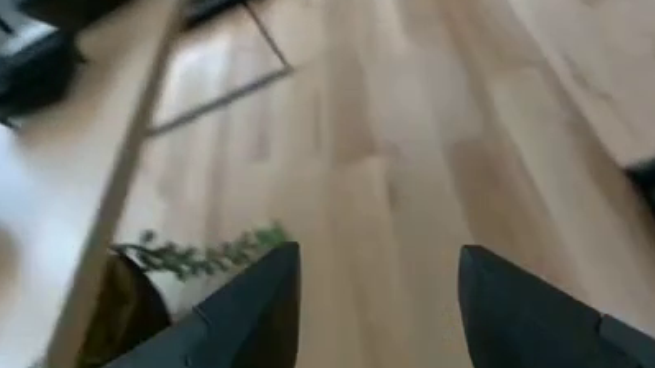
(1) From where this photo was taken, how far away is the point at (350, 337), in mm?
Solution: 299 millimetres
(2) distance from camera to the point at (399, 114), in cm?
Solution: 41.0 centimetres
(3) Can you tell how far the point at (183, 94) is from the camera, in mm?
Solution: 623 millimetres
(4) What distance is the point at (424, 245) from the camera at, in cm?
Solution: 31.7 centimetres
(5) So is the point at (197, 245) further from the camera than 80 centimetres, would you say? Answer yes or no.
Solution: No
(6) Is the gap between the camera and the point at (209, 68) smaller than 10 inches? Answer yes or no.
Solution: No
